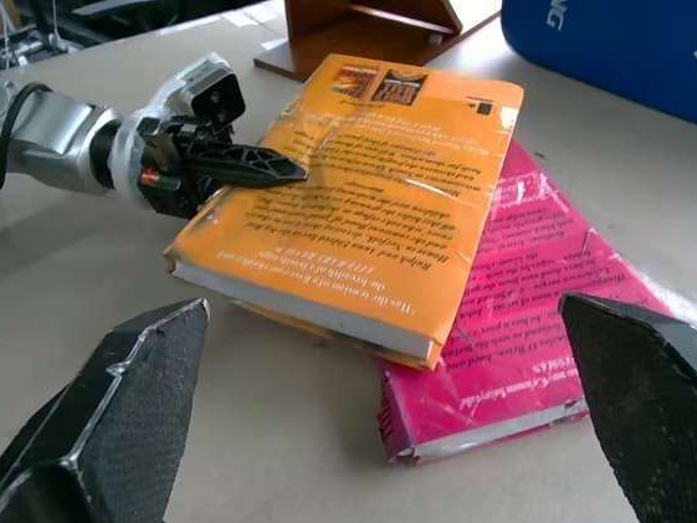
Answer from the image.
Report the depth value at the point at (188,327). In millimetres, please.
Somewhere near 91 millimetres.

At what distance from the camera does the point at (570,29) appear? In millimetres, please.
I'd say 433 millimetres.

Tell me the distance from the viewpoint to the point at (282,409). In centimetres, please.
Looks like 24 centimetres.

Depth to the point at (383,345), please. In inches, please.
I'd estimate 9 inches.

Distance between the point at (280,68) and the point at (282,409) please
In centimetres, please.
My estimate is 38 centimetres.

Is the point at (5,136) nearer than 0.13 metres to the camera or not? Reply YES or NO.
NO

